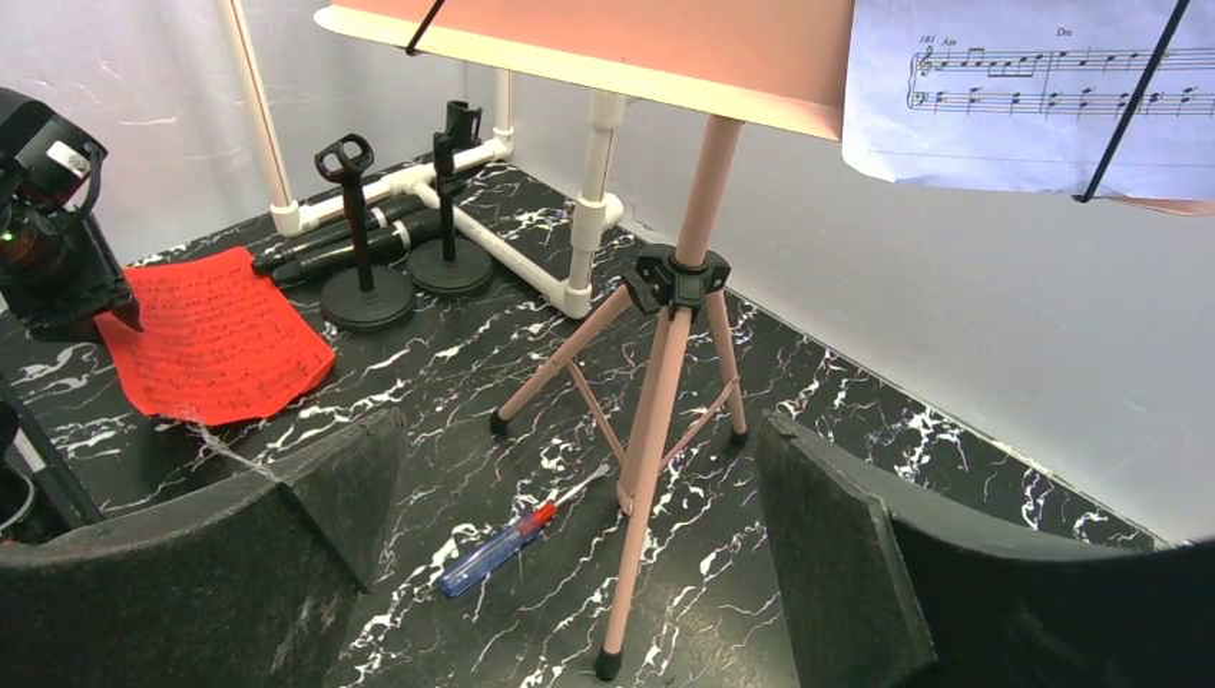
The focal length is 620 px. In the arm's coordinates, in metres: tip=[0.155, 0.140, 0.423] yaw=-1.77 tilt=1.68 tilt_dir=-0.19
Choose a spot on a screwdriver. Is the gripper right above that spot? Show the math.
Screwdriver: pixel (487, 558)
Spot straight below the gripper: below the image
Offset right in the image ≈ -0.054 m
Offset up in the image ≈ 0.172 m
Image right, in the arm's axes = (cos(yaw), sin(yaw)) = (cos(-1.77), sin(-1.77)) = (-0.198, -0.980)
Image up, in the arm's axes = (-sin(yaw), cos(yaw)) = (0.980, -0.198)
Move = offset right * image right + offset up * image up = -0.054 * (-0.198, -0.980) + 0.172 * (0.980, -0.198) = (0.179, 0.019) m
Goal = tip + move = (0.155, 0.140) + (0.179, 0.019) = (0.334, 0.159) m
Distance to move = sqrt(0.179^2 + 0.019^2) = 0.180 m
Lined up (within 0.02 m)? 0.180 >= 0.02, so no
